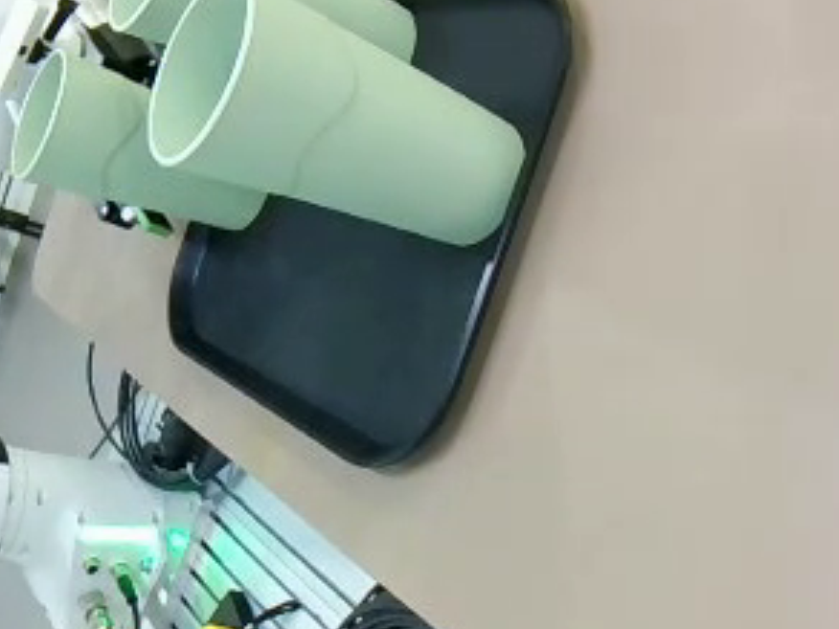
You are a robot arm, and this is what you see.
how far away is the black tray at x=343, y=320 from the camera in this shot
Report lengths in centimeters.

about 57.4 centimeters

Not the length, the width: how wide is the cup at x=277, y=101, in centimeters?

about 7.2 centimeters

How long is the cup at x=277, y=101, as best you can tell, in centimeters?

about 16.9 centimeters

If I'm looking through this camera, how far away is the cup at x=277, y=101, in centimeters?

about 39.1 centimeters

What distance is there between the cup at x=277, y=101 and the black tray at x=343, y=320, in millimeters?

about 199 millimeters

